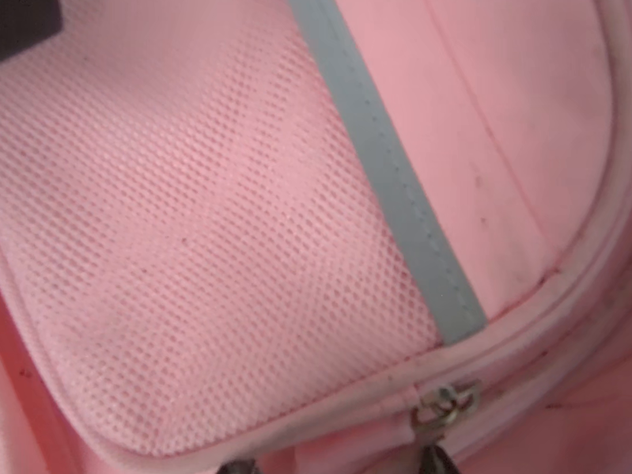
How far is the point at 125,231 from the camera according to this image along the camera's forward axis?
0.089 metres

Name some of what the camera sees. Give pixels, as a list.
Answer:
- metal zipper slider [445,408]

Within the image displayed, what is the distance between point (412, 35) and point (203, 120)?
0.049 metres

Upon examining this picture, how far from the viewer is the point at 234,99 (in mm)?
88

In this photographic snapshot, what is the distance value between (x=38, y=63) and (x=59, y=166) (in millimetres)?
24

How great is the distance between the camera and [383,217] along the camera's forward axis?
8.3cm

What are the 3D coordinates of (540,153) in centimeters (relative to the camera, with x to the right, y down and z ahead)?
(4.8, -1.7, 8.1)

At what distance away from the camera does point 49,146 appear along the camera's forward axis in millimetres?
91

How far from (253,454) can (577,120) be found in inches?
3.77

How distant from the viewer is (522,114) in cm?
8.1

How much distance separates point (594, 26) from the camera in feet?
0.255

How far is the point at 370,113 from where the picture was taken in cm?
8.2

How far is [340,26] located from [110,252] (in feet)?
0.226

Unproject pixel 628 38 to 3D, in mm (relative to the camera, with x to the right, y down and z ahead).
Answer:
(65, -38, 77)

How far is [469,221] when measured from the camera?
3.20 inches
